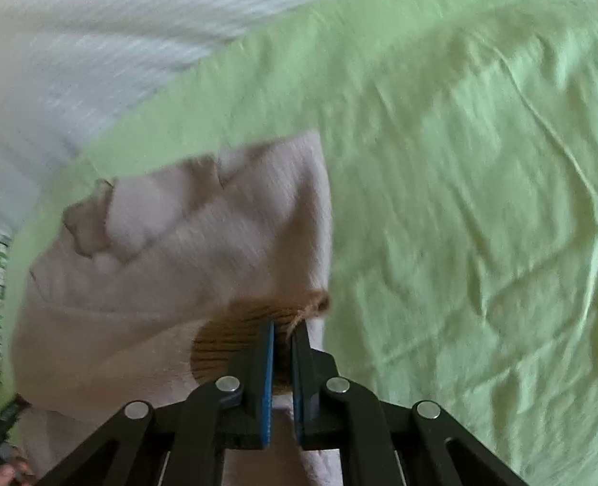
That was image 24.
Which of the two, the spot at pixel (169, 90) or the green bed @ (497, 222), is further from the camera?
The spot at pixel (169, 90).
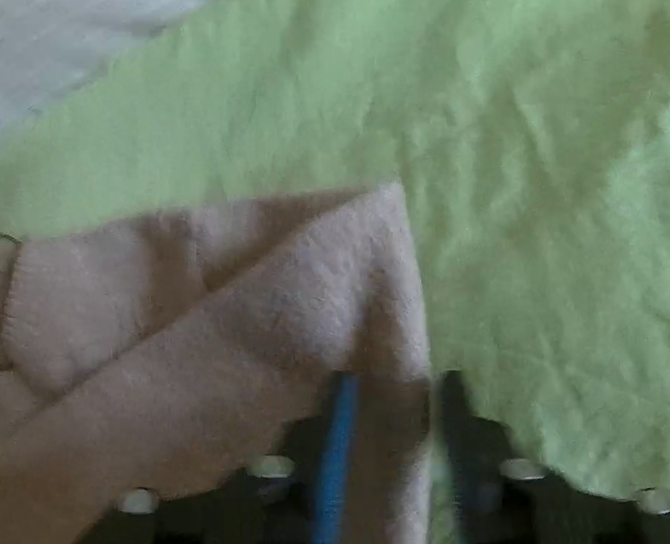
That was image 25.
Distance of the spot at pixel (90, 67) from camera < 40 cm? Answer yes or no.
Yes
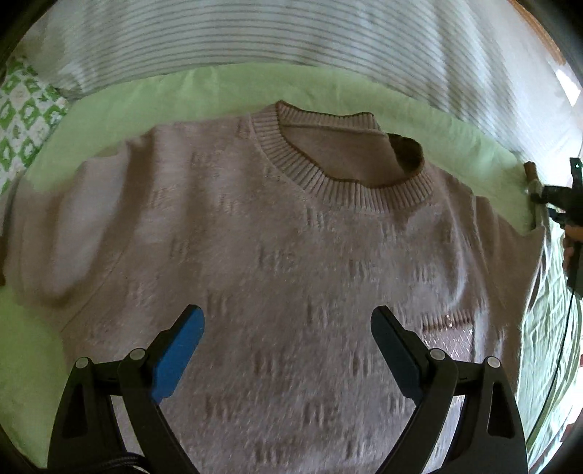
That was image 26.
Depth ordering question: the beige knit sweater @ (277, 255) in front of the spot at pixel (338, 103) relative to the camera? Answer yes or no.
Yes
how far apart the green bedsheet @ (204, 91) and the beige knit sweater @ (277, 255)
They're about 19.8 cm apart.
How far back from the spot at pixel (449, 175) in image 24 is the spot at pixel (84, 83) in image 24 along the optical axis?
Something like 7.4 cm.
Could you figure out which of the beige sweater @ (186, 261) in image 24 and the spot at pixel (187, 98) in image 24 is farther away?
The spot at pixel (187, 98) in image 24 is further away.
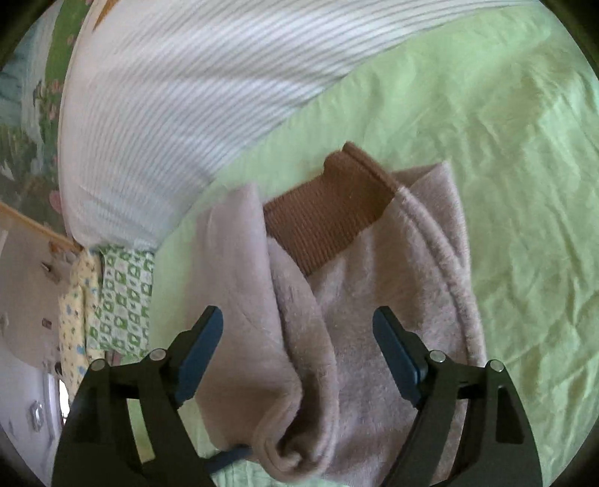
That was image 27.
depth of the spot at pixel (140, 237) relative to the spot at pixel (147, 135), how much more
It's 22.8 cm deeper.
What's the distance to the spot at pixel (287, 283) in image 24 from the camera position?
Somewhere near 15.7 cm.
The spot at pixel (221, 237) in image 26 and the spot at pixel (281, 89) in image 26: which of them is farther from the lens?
The spot at pixel (281, 89) in image 26.
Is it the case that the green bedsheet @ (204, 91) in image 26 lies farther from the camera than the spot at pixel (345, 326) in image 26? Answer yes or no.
Yes
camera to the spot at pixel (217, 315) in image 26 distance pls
It's roughly 15.0 cm from the lens.
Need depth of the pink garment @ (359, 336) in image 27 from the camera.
Estimated at 13.8 cm.
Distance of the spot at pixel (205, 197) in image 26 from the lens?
Roughly 17.3 cm from the viewpoint.
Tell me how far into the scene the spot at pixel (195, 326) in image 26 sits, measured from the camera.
It's 9.6 cm away.
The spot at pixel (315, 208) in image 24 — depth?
Its depth is about 16.7 cm.
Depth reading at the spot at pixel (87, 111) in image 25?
That's 21.7 cm.
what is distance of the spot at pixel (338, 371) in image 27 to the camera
That's 13.7 cm.
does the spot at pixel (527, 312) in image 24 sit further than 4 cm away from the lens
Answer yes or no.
Yes
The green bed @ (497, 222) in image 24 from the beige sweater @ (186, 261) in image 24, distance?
They're about 19.0 cm apart.
